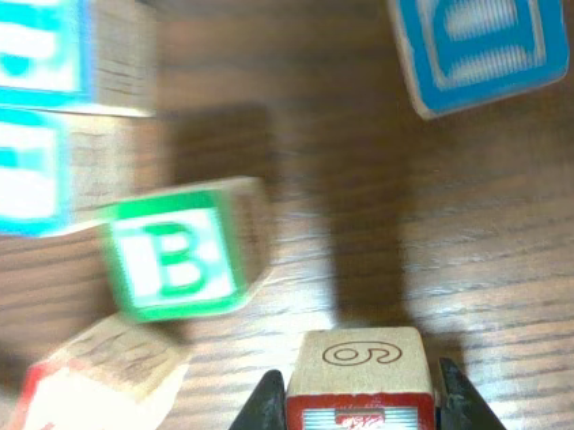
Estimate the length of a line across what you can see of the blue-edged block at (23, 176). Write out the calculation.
True size ≈ 3.0 cm
Opposite edges: (18, 234), (30, 111)
Apparent size = sqrt((30 - 18)^2 + (234 - 111)^2) = 124 px
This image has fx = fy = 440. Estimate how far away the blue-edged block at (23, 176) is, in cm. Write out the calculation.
Depth = focal length * true size / apparent size = 440 * 3.0 / 124 = 10.6 cm
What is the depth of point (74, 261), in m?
0.143
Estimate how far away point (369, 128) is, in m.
0.124
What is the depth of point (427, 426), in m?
0.077
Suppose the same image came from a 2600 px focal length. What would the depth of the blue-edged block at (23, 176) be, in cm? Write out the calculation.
Depth = focal length * true size / apparent size = 2600 * 3.0 / 124 = 62.9 cm
